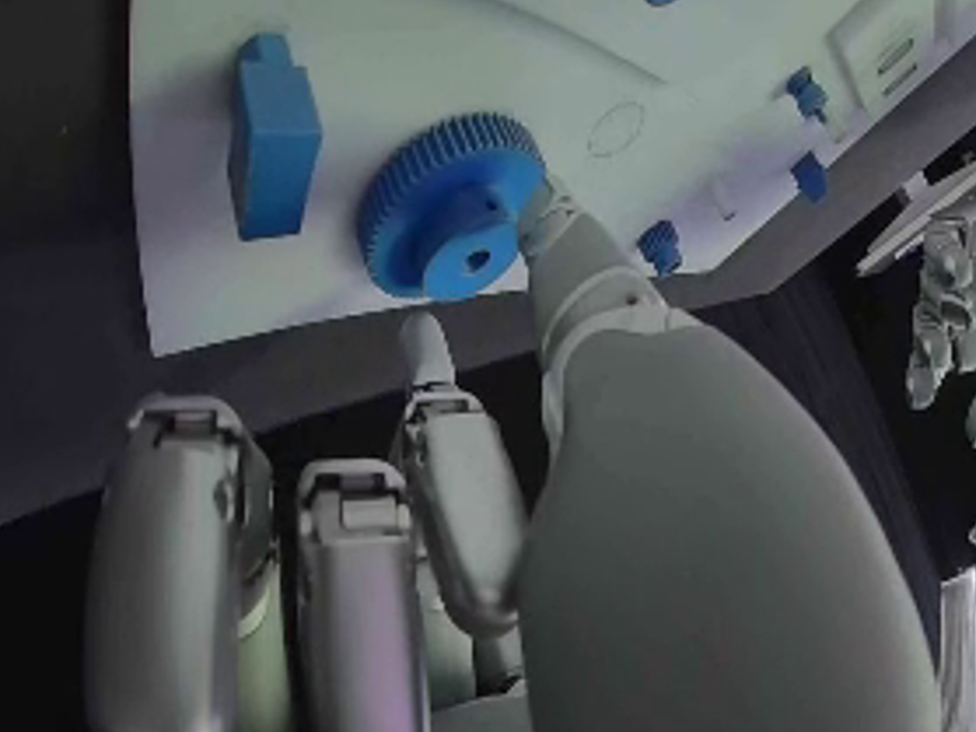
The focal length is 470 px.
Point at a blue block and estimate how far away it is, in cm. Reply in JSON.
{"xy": [278, 127], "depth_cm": 6.4}
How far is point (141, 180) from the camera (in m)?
0.07
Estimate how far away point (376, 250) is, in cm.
12.4
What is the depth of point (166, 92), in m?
0.07
